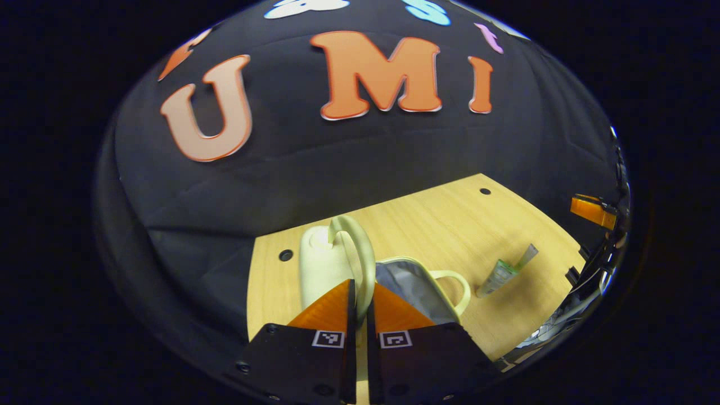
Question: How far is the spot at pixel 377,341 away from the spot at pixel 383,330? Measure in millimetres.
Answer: 8 mm

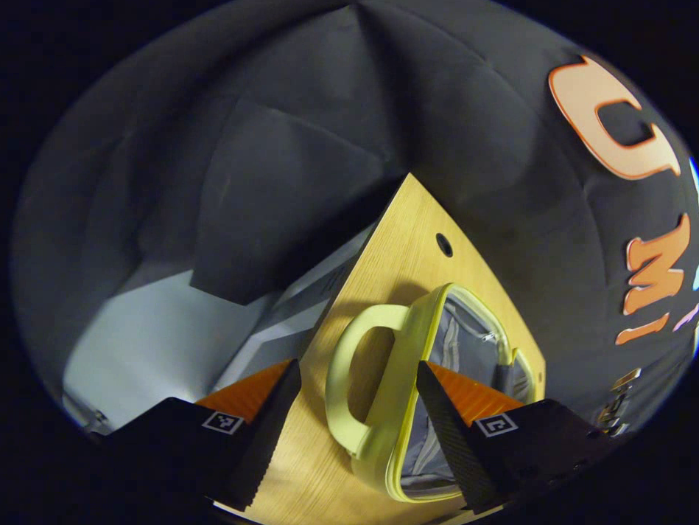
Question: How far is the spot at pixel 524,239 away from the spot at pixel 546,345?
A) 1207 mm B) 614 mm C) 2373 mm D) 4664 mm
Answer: B

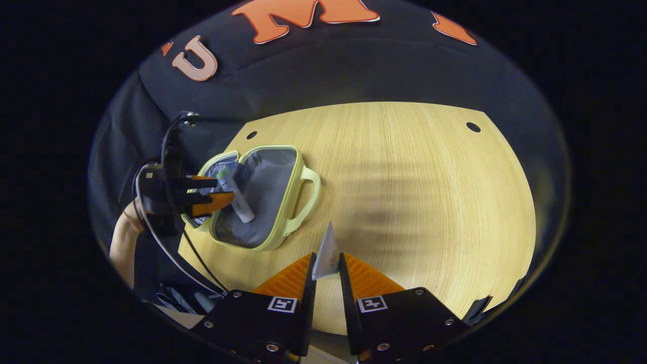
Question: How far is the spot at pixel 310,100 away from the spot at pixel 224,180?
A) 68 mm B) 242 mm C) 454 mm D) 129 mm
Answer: C

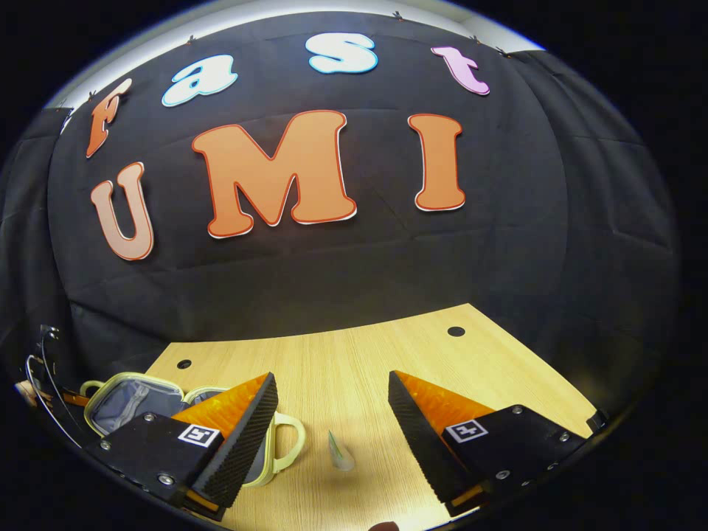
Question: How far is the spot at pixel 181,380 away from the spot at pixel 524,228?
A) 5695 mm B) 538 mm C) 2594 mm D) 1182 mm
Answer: D

